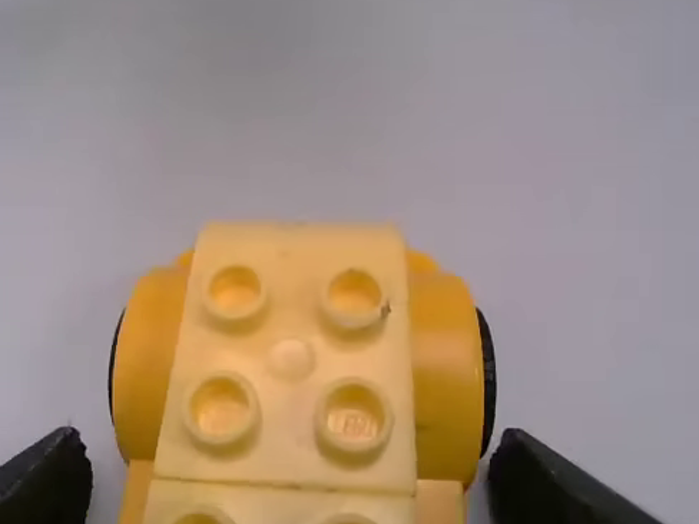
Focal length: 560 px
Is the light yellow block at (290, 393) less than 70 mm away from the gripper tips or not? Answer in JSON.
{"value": true}
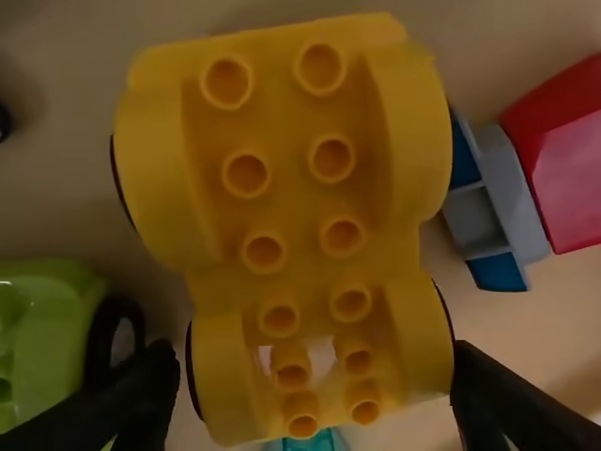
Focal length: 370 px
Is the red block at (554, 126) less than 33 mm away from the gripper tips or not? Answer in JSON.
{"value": false}
